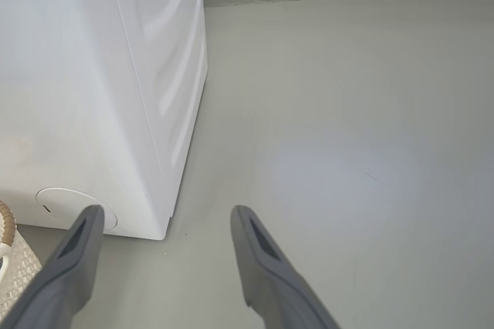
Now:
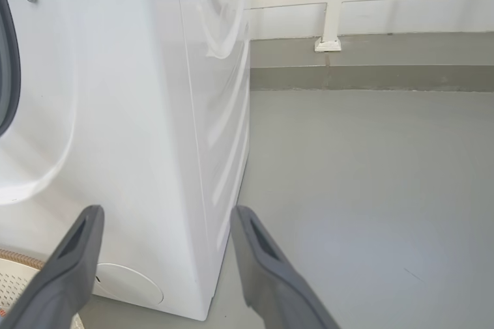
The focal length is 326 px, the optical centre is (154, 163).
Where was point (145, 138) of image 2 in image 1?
[49, 16]
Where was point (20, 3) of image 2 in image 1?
out of view
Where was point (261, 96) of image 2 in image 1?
[217, 12]
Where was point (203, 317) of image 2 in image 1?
[161, 237]
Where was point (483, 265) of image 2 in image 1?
[441, 161]
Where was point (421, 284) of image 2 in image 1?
[379, 184]
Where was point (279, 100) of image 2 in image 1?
[240, 14]
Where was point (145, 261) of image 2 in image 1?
[89, 181]
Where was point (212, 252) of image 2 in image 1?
[164, 168]
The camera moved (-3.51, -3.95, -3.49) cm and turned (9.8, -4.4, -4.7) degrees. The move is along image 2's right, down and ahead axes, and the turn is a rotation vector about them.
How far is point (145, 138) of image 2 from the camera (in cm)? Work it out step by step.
Match in image 1: (49, 16)
Lens distortion: small
With the camera's turn undone = (49, 16) rotated by (-9.8, 4.4, 4.7) degrees = (91, 75)
Parallax in y = 75 − 138 = -63 px
Pixels from centre = 75 − 163 = -88 px
Depth = (focal length × move down − pixels from centre × move ahead) ÷ parallax = (326 × (-3.95) − (-88) × (-3.49)) ÷ (-63) = (-1287.7 − 307.12) ÷ (-63) = -1594.82 ÷ (-63) = 25.3 cm
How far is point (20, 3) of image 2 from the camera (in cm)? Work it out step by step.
Match in image 1: out of view, so can't triangulate
Depth ≈ 22.8 cm
